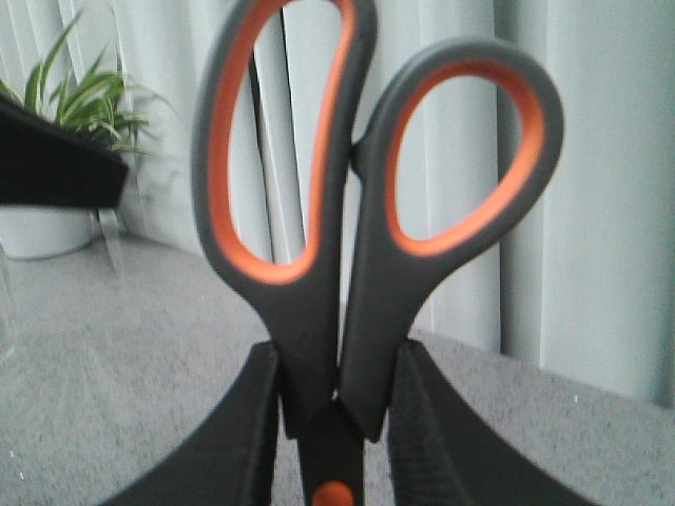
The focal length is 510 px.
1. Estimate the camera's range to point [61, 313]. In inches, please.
25.8 inches
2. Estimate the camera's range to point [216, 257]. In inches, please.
4.2 inches
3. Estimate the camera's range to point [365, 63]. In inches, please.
4.0 inches
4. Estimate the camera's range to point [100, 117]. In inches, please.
32.6 inches
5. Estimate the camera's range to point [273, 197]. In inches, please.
27.2 inches
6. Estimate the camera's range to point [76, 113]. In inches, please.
32.5 inches
